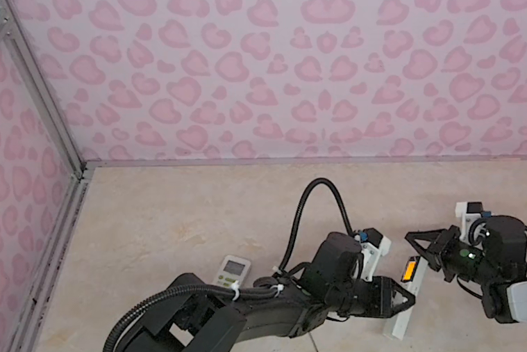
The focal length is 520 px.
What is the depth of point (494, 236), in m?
0.81
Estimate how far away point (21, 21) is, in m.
0.97
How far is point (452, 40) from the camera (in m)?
1.03
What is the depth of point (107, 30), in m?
1.00
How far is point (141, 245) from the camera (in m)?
1.08
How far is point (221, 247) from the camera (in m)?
1.07
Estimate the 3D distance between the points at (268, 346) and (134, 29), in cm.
65.1
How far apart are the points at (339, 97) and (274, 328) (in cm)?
61.8
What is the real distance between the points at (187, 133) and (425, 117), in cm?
54.5
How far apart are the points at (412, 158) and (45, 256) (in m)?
0.86
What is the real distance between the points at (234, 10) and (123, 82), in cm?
29.0
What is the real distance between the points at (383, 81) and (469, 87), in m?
0.19
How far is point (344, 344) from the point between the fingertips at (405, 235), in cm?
23.2
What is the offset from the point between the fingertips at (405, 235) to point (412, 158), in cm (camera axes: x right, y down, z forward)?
7.3, -16.9, 26.9
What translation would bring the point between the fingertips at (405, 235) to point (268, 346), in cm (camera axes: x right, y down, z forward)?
-25.8, 19.8, -4.3
